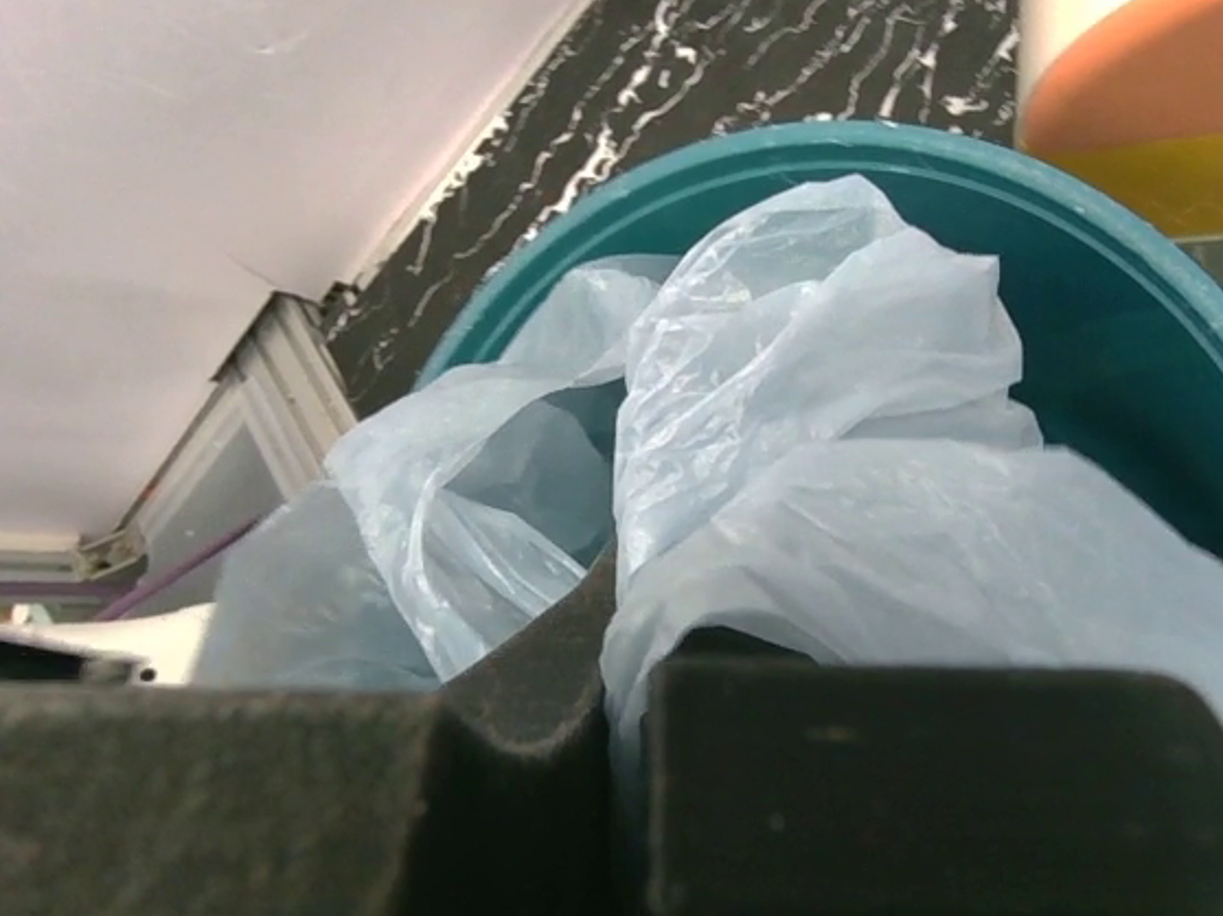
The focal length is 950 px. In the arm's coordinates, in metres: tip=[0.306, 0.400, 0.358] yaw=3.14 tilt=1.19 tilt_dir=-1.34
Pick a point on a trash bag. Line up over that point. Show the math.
Trash bag: at (855, 518)
Where the gripper would land: (1062, 613)
Offset right in the picture ≈ 0.043 m (as if seen from straight overhead; perspective puts the point's pixel left of the landing spot)
Offset up in the picture ≈ -0.005 m (as if seen from straight overhead; perspective puts the point's pixel above the landing spot)
Picture right, in the arm's axes = (cos(yaw), sin(yaw)) = (cos(3.14), sin(3.14)) = (-1.000, 0.002)
Picture up, in the arm's axes = (-sin(yaw), cos(yaw)) = (-0.002, -1.000)
Move = offset right * picture right + offset up * picture up = 0.043 * (-1.000, 0.002) + (-0.005) * (-0.002, -1.000) = (-0.043, 0.005) m
Goal = tip + move = (0.306, 0.400) + (-0.043, 0.005) = (0.263, 0.405) m
Distance to move = sqrt((-0.043)^2 + 0.005^2) = 0.043 m
Lined up already (within 0.02 m)? 0.043 >= 0.02, so no
